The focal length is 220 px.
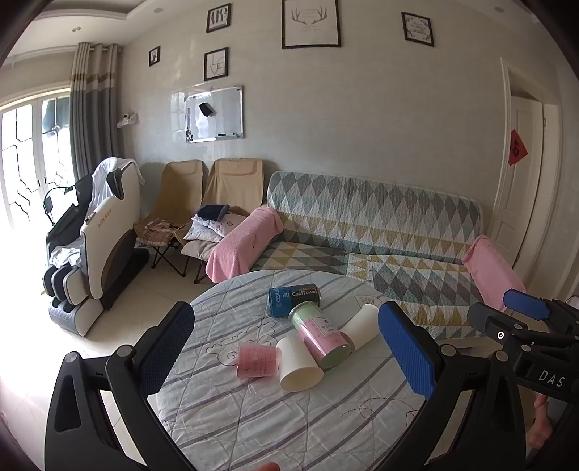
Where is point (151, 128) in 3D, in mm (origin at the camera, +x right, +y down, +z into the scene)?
(-1383, -1141, 1817)

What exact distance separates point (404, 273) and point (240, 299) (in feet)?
3.448

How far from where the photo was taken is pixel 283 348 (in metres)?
0.360

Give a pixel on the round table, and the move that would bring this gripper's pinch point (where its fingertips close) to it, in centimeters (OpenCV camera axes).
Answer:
(253, 417), offset (-5.0, 25.7, 14.6)

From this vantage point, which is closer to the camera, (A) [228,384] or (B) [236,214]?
(A) [228,384]

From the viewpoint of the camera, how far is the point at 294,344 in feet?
1.189

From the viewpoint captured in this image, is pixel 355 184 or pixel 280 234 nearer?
pixel 355 184

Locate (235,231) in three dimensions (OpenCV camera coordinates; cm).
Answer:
(-26.9, -4.0, 122.1)

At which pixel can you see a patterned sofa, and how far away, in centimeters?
[380,232], 136.7 centimeters

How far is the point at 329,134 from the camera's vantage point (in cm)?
142.4

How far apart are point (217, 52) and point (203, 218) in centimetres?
142.3

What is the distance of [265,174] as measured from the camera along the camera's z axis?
66.51 inches

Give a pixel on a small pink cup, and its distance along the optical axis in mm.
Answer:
[257,361], 332 mm

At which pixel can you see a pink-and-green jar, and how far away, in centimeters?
(320,335), 37.2 centimeters

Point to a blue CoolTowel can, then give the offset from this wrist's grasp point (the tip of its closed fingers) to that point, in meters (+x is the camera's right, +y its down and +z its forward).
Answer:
(294, 299), offset (0.022, 0.098, 0.344)

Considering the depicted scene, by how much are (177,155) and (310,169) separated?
128.8 centimetres

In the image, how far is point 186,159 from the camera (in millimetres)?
1864

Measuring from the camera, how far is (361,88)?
1.204m

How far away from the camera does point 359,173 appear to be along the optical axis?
148.4cm

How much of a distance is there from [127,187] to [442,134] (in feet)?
8.244

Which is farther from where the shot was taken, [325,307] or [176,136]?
[176,136]

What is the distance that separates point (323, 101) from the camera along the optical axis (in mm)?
1330

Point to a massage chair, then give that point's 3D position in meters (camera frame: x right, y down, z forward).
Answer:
(98, 236), at (-1.315, -0.017, 1.170)
